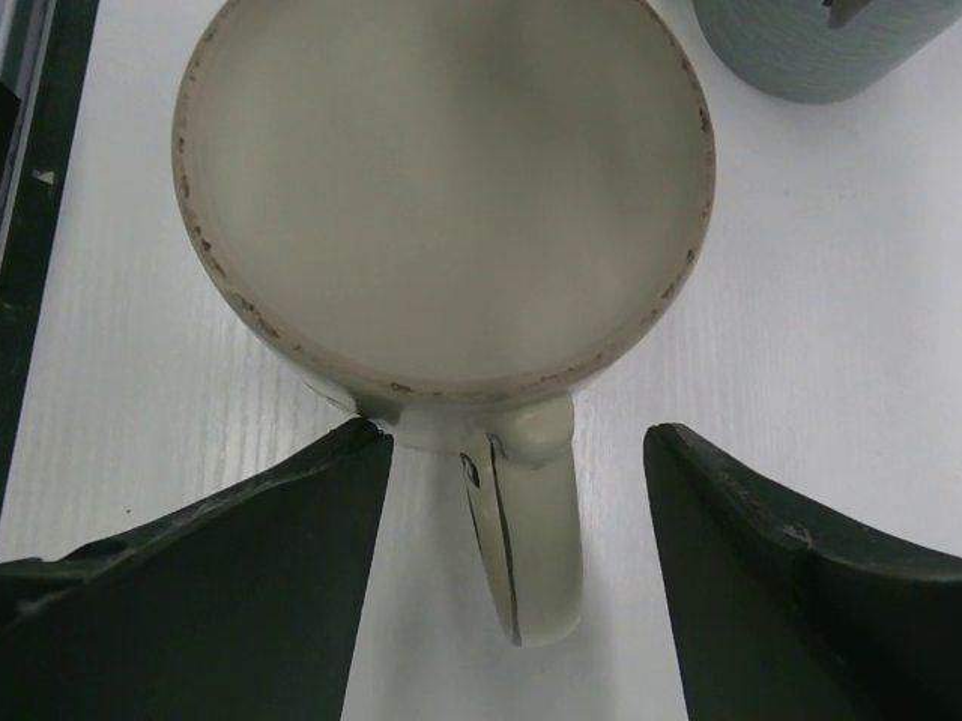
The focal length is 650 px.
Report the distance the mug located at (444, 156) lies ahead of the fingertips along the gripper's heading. 2.1 centimeters
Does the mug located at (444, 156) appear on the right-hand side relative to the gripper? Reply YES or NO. NO
